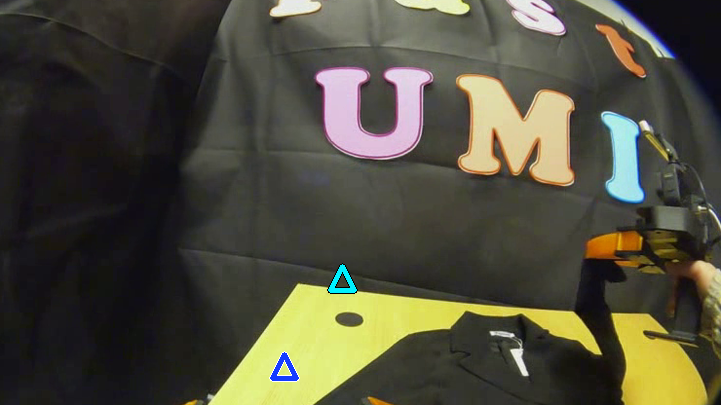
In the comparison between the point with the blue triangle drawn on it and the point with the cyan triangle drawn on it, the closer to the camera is the point with the blue triangle drawn on it.
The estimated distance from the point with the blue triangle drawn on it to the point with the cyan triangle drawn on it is 46.7 cm.
